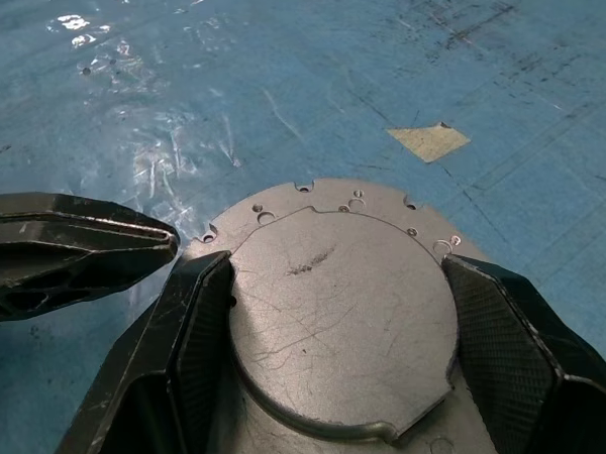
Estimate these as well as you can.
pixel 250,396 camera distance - 8.4 cm
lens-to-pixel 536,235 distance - 15.2 cm
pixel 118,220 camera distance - 9.6 cm
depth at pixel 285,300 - 9.4 cm
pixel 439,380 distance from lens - 8.3 cm
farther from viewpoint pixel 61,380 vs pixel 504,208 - Pixel 504,208
